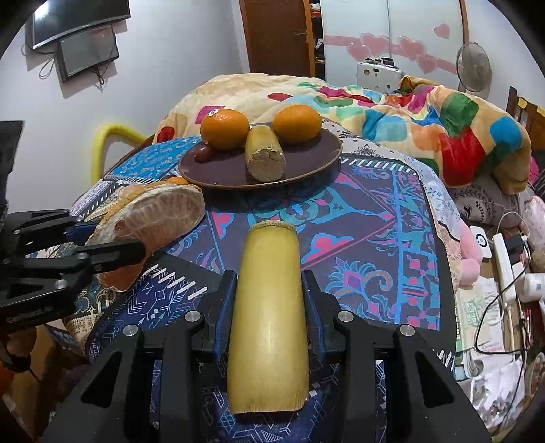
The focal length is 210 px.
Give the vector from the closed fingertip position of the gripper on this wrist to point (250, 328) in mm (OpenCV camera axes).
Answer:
(-8, 6, -49)

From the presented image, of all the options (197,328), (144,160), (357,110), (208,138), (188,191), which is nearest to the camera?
(197,328)

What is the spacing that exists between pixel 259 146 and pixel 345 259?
0.122 metres

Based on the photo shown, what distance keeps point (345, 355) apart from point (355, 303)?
2.38 inches

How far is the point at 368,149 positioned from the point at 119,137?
1.415m

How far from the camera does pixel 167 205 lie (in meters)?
0.144

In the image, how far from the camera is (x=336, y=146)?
0.717ft

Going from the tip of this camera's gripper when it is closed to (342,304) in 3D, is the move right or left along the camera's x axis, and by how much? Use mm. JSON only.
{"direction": "right", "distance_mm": 44}

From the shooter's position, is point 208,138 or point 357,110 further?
point 357,110

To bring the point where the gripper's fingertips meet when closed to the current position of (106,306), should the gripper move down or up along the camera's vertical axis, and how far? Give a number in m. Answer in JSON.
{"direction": "down", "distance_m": 0.026}

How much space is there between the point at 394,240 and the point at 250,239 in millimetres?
108

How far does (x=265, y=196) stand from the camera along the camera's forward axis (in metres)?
0.192

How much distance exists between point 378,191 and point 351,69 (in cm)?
191.8

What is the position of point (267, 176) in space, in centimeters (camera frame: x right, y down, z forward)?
(0.1, -4.5, 18.6)

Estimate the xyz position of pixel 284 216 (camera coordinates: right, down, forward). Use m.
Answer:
(0.015, -0.008, 0.171)

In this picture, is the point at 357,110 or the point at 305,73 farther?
the point at 305,73

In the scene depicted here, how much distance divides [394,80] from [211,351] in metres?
1.752

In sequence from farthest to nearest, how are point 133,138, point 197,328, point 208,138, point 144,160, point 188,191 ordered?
point 133,138, point 144,160, point 208,138, point 188,191, point 197,328

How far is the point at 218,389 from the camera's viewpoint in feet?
0.269

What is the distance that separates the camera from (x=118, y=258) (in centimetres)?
10.6

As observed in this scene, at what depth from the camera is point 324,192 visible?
187 millimetres

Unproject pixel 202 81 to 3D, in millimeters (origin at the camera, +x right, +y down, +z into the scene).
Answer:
(-618, -1397, 1619)

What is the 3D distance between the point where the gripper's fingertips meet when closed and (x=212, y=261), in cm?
4.5

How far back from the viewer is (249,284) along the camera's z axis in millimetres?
98

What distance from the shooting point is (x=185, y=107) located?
2.099 ft

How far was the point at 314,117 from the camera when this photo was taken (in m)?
0.231

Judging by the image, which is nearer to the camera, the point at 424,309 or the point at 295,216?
the point at 424,309
